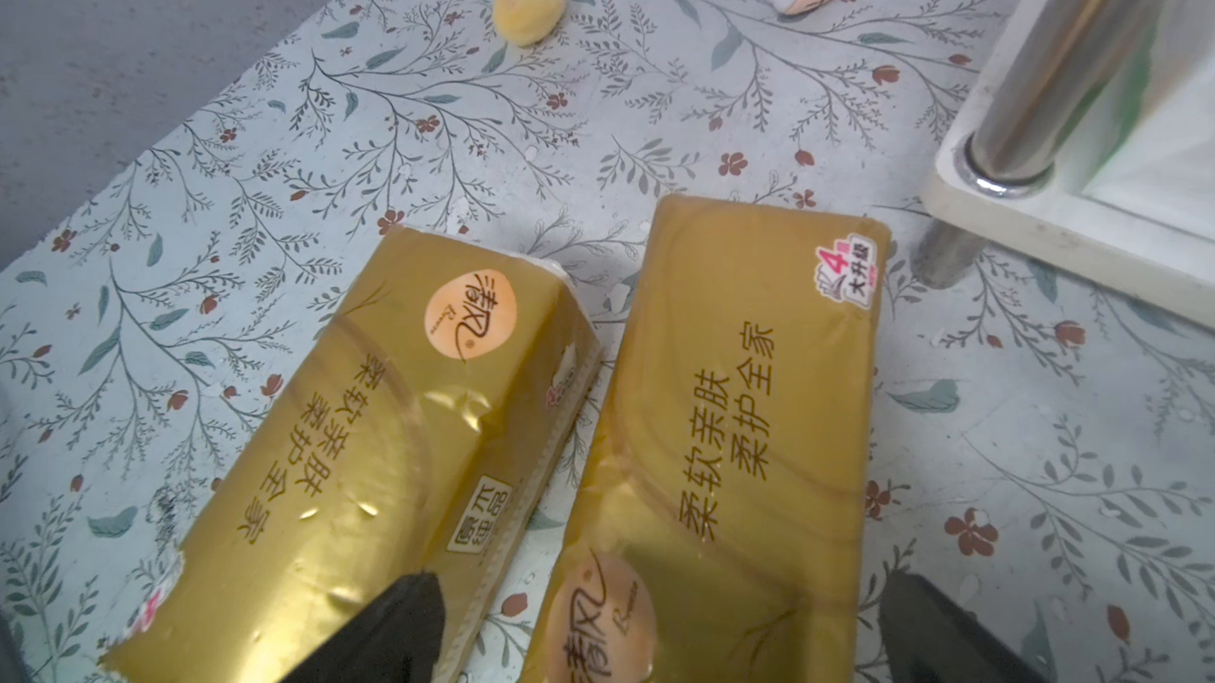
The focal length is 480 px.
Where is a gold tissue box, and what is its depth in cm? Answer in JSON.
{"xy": [393, 468], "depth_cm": 14.5}
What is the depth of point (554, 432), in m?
0.199
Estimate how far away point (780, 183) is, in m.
0.262
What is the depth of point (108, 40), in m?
0.365
